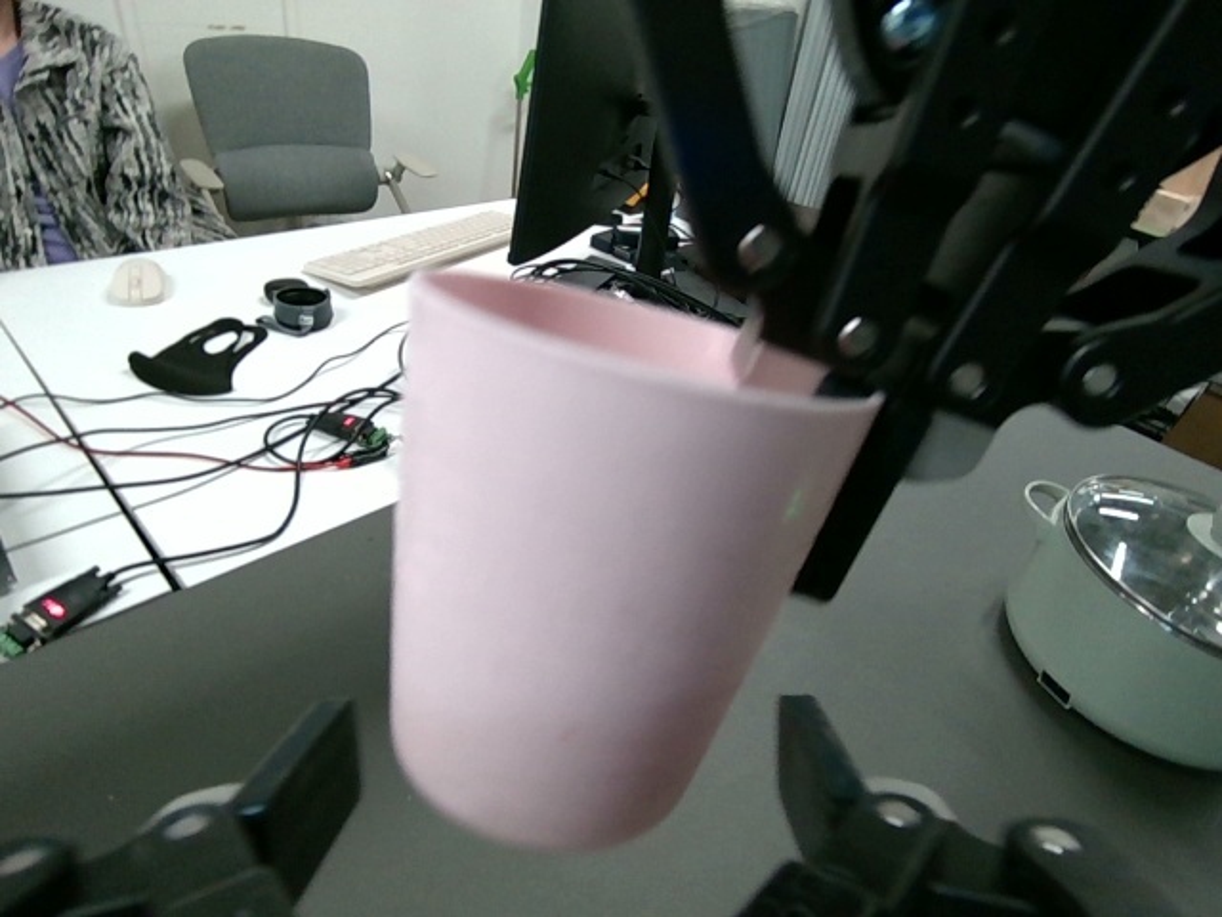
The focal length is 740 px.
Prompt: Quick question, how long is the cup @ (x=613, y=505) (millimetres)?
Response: The real-world length of the cup @ (x=613, y=505) comes to approximately 121 mm.

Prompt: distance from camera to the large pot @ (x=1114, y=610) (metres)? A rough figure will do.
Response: The range from the camera to the large pot @ (x=1114, y=610) is 0.59 m.

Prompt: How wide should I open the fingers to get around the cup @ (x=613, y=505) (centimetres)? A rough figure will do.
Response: The cup @ (x=613, y=505) is roughly 7 cm across.

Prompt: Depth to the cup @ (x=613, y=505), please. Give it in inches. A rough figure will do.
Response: From where the picture was taken, the cup @ (x=613, y=505) is about 5 in away.

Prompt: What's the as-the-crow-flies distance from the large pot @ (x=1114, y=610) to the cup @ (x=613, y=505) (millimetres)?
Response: The real-world distance between the large pot @ (x=1114, y=610) and the cup @ (x=613, y=505) is approximately 633 mm.

